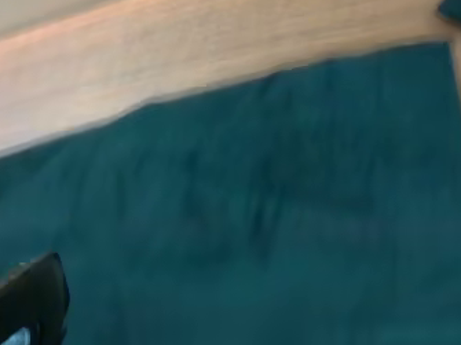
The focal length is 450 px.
In the gripper's forward direction, the gap from the tips to the black fabric at (249, 215) measures 153 millimetres.
Compared with the fingertips, the black fabric at (249, 215) sits off to the side by 26 millimetres to the left.
